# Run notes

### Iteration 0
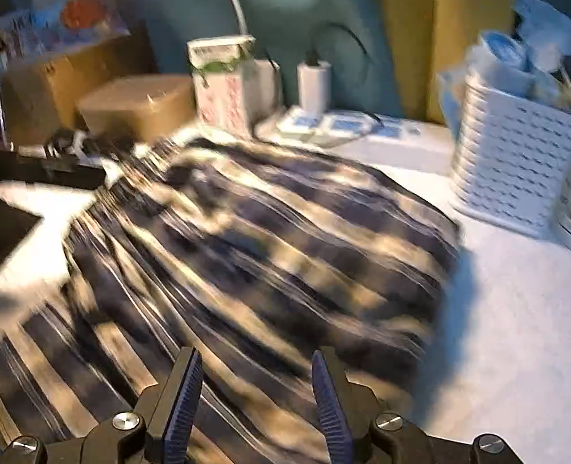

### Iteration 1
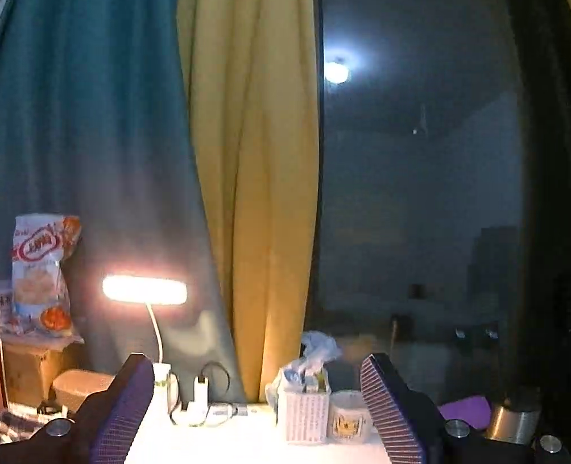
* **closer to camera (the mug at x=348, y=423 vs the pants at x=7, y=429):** The pants.
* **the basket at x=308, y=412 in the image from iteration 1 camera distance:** 578 mm.
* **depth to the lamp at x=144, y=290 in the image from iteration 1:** 574 mm.
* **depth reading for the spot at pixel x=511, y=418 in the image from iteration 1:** 383 mm.
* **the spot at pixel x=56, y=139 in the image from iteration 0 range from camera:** 434 mm.
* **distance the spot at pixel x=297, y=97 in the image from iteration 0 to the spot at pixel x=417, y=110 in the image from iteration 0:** 150 mm.
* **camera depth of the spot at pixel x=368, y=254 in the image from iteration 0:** 204 mm.
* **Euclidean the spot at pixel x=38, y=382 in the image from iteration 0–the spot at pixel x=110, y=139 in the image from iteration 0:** 350 mm.
